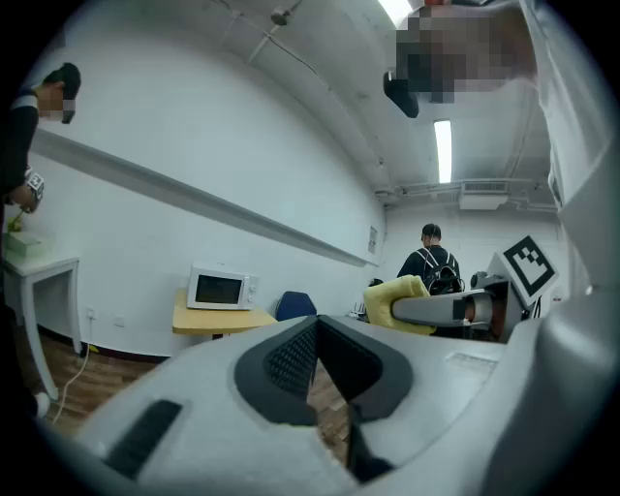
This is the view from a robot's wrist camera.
**Depth of the spot at [331, 268] from the viewer?
a: 417 cm b: 230 cm**
b

**what depth is the spot at [190, 288] at
a: 34 cm b: 48 cm c: 24 cm d: 69 cm**
d

**Is the spot at [381, 164] nearer the camera than the spot at [384, 192], or is it the reverse?
a: the spot at [381, 164] b: the spot at [384, 192]**
a

**Need depth of the spot at [339, 188] from the camera.
a: 668 cm b: 1180 cm c: 214 cm d: 378 cm**
c

**Find the distance between the spot at [313, 154] and the camera.
a: 172 cm b: 480 cm c: 801 cm d: 288 cm**
a

**Checking: how far is the spot at [387, 244] from my camera right now?
a: 751 cm b: 168 cm c: 355 cm**
c

**Find the distance between the spot at [190, 288] and the spot at [313, 154].
a: 192 cm b: 412 cm c: 881 cm**
a

